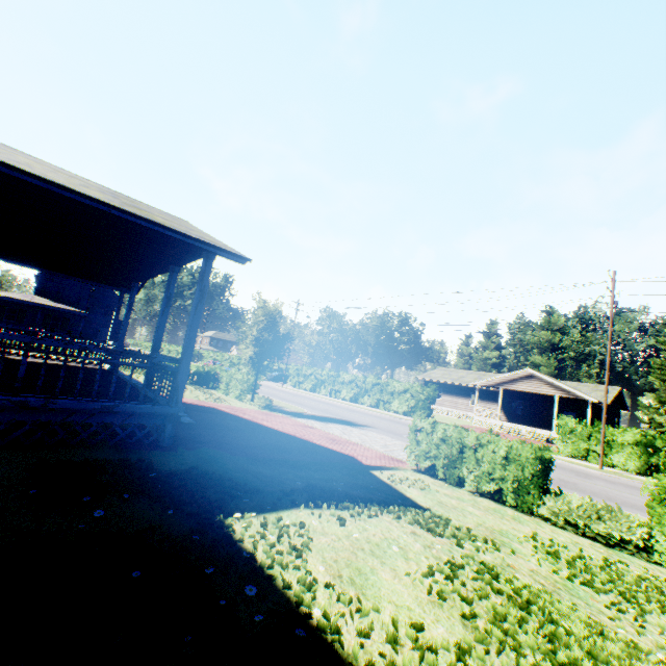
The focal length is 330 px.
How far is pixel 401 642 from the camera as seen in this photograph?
2.68m

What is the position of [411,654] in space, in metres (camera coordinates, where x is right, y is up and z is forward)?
(0.61, -2.49, 2.58)

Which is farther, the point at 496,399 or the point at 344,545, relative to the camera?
the point at 496,399

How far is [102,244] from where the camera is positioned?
8227 millimetres

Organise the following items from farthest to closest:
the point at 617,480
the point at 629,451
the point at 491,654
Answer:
the point at 629,451 → the point at 617,480 → the point at 491,654

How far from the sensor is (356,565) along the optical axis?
368 centimetres

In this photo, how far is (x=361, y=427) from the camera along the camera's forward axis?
19859 millimetres

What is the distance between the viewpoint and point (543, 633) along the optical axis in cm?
311

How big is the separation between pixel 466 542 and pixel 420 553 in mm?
1629

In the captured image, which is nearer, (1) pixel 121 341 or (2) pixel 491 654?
(2) pixel 491 654

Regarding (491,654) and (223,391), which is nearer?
(491,654)

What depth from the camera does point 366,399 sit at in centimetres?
3547

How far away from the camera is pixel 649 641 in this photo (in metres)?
3.88

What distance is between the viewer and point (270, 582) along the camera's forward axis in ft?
10.2

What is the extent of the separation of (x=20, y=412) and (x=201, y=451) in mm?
3051

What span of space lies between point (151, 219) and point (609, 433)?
87.7ft

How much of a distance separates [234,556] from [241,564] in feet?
0.36

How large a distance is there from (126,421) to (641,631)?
829 cm

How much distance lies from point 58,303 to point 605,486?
51.2 meters

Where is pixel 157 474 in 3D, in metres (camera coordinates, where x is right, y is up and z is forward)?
(-2.79, -2.24, 5.29)

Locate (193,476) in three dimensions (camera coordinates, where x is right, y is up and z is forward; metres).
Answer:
(-2.21, -2.26, 5.27)

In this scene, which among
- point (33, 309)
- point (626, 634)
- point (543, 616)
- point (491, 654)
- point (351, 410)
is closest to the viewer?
point (491, 654)

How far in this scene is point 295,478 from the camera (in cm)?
712
